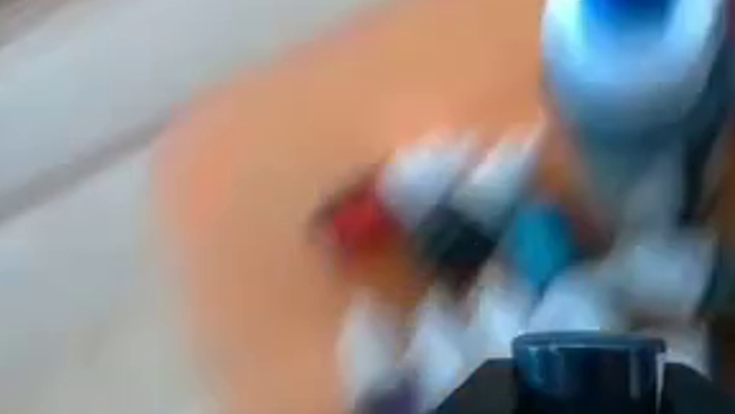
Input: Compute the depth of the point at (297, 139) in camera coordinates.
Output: Roughly 255 mm.
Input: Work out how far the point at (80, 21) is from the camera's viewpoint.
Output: Roughly 295 mm.
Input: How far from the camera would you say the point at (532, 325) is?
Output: Roughly 198 mm.
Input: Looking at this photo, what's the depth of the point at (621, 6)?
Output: Roughly 124 mm.
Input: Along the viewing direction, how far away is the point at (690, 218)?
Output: Roughly 188 mm.
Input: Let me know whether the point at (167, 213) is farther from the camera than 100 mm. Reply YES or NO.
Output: YES.
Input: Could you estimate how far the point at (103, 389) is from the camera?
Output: Roughly 258 mm.
